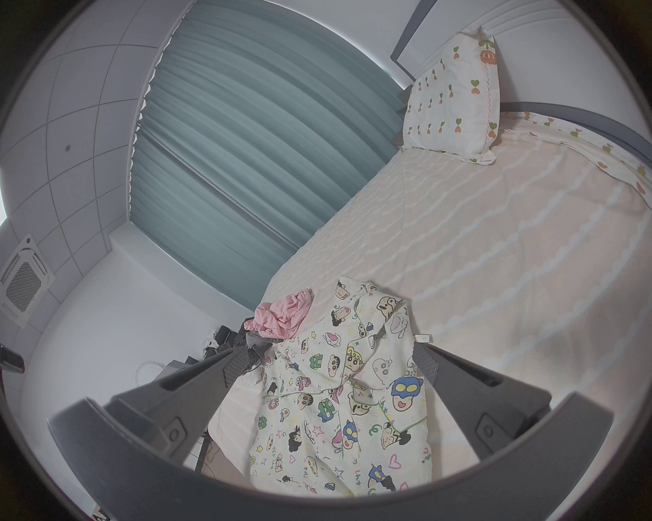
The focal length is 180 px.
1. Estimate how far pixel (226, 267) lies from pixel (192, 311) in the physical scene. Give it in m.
I'd say 0.92 m.
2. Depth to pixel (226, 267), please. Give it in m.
Pixel (226, 267) sits about 2.17 m away.
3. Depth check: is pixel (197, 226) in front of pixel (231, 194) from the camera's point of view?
Nope.
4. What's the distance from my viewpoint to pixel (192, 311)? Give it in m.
Roughly 2.15 m.
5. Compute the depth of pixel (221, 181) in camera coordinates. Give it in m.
Close to 1.47 m.
